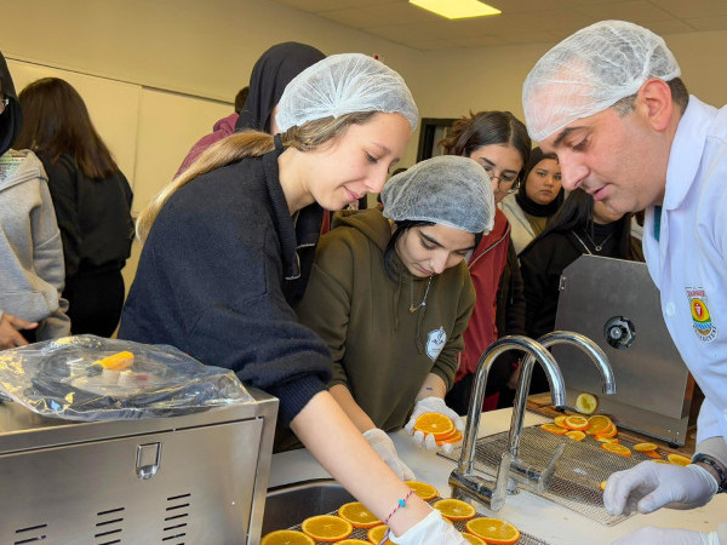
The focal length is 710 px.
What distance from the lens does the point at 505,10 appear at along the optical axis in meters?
5.52

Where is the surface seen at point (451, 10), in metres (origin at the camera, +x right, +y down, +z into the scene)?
(0.71, -2.13, 5.71)

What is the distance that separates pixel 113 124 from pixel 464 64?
141 inches

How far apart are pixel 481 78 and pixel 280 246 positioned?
6.11m

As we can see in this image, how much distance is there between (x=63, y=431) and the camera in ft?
2.67

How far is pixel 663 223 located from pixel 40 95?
2529mm

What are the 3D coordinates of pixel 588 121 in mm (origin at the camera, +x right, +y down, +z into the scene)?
(394, -264, 1226)

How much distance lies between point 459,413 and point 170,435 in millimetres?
1685

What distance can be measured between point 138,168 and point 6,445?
496 cm

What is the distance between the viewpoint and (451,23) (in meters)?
6.18

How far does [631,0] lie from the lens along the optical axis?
481 cm

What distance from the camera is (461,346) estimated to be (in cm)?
202

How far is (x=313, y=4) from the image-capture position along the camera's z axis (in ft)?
19.6

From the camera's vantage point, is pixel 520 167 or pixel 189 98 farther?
pixel 189 98

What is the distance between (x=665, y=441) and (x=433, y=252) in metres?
0.90

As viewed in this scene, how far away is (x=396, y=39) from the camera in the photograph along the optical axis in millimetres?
6998

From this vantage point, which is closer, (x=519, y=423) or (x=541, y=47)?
(x=519, y=423)

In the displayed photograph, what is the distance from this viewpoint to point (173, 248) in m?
1.15

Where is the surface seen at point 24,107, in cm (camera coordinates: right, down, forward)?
(-138, -67, 290)

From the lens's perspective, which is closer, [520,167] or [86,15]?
[520,167]

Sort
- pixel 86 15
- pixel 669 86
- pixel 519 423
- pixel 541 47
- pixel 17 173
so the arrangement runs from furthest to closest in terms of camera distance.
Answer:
pixel 541 47 > pixel 86 15 > pixel 17 173 > pixel 519 423 > pixel 669 86

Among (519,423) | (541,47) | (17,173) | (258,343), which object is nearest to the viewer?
(258,343)

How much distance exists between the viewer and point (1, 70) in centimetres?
215
